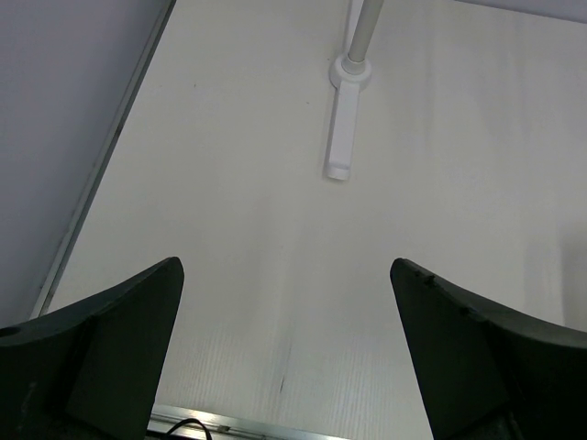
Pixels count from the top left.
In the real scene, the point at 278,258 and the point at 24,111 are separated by 32.6 cm, point to point.
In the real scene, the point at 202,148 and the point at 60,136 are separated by 17.4 cm, point to point.
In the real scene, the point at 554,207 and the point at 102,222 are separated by 60.6 cm, point to point.
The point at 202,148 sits 49.4 cm from the camera.
